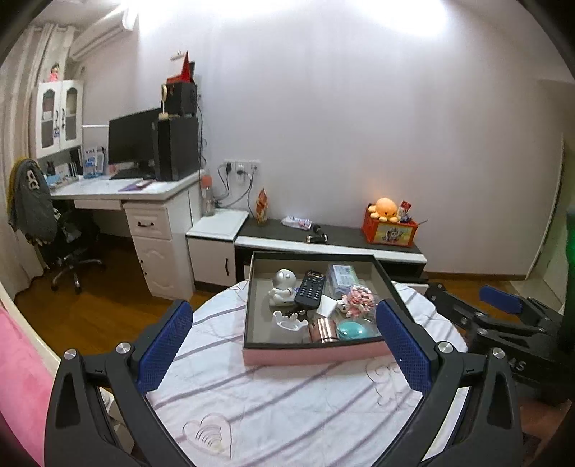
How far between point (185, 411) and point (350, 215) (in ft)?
4.797

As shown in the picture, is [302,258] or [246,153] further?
[246,153]

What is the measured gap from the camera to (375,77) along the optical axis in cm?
104.4

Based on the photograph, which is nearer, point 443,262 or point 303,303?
point 303,303

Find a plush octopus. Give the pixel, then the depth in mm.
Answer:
(385, 208), 1229 mm

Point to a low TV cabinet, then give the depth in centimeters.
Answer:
[331, 241], 131.2 centimeters

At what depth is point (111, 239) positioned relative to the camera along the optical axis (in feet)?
5.894

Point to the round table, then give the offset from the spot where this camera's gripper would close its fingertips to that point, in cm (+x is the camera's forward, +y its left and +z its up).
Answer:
[273,406], offset (10.3, 1.1, -19.4)

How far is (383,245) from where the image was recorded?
130.1 centimetres

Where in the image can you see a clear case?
(343,276)

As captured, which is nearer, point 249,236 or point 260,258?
point 260,258

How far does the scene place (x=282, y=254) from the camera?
47.9 centimetres

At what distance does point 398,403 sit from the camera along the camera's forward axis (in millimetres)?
223

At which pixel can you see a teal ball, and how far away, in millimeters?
(352, 329), 331 millimeters

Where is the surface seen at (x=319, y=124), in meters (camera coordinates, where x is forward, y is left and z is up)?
(1.231, -0.228, 0.695)

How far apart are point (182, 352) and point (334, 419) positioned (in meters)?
0.248

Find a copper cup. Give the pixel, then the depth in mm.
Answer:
(322, 329), 315 mm

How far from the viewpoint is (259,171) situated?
1.400m

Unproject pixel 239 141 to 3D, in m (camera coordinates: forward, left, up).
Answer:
(1.317, 0.273, 0.613)

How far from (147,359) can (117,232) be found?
7.657 ft

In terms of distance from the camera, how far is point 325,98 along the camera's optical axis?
115.1 cm

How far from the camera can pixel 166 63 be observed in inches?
41.44

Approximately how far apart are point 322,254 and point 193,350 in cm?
32.8
